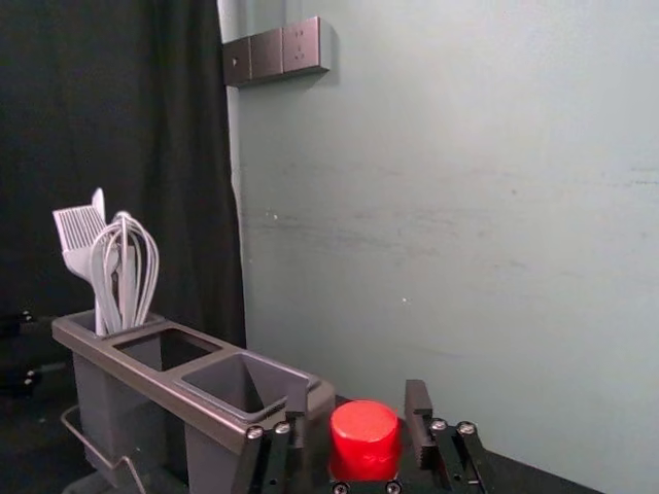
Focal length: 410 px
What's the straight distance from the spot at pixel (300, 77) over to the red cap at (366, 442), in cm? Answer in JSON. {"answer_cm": 80.3}
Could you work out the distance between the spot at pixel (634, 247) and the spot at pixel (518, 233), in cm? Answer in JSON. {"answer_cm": 15.0}
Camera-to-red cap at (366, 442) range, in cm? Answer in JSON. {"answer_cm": 14.1}
